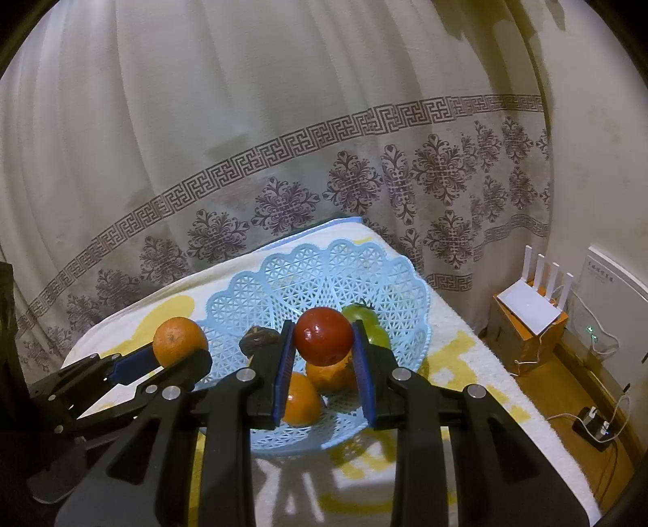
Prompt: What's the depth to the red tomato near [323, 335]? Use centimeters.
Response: ~10.8cm

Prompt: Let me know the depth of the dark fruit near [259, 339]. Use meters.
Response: ~0.212m

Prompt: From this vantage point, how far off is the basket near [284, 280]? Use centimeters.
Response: ~27.5cm

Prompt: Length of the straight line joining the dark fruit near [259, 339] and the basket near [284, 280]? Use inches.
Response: ~3.2in

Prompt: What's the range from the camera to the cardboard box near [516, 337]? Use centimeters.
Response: ~58.4cm

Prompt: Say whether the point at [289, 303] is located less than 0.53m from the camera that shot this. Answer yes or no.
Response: Yes

